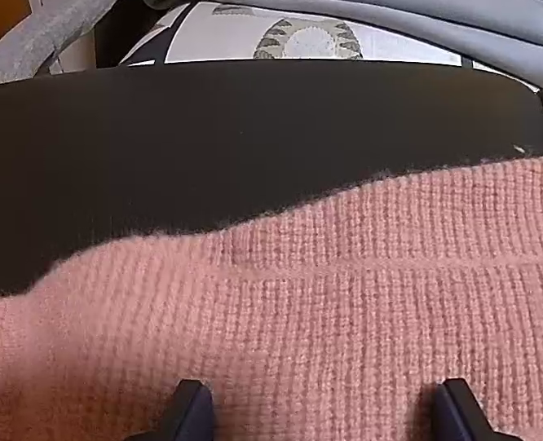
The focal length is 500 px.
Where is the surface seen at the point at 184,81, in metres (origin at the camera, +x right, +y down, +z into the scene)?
(-0.052, -0.083, 0.289)

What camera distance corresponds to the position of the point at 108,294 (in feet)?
0.472

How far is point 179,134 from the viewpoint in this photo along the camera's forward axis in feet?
0.814

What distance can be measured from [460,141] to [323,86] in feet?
0.272

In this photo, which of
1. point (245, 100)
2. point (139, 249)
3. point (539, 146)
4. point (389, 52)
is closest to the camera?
point (139, 249)

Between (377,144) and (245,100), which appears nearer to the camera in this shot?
(377,144)

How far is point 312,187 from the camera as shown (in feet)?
0.675

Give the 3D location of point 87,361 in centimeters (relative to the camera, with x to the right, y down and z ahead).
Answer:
(-5.2, 3.8, 12.9)

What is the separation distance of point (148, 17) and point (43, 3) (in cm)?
69.0

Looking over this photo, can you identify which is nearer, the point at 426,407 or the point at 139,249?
the point at 426,407

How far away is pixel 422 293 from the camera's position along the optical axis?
134 mm

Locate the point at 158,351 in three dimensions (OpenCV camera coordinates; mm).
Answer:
(-31, 35, 129)

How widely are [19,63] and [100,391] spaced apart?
424 millimetres

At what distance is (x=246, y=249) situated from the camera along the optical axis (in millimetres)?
153

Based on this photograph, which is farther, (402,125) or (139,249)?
(402,125)

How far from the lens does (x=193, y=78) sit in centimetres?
29.0

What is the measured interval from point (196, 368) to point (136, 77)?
23.1 centimetres

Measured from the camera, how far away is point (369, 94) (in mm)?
256

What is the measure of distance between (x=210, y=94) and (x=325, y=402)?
201 mm

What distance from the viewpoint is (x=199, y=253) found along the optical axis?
0.503ft

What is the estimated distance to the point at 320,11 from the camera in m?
0.530

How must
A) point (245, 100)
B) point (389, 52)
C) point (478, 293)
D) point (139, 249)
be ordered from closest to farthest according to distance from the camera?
point (478, 293) < point (139, 249) < point (245, 100) < point (389, 52)

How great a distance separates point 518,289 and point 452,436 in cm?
5.6
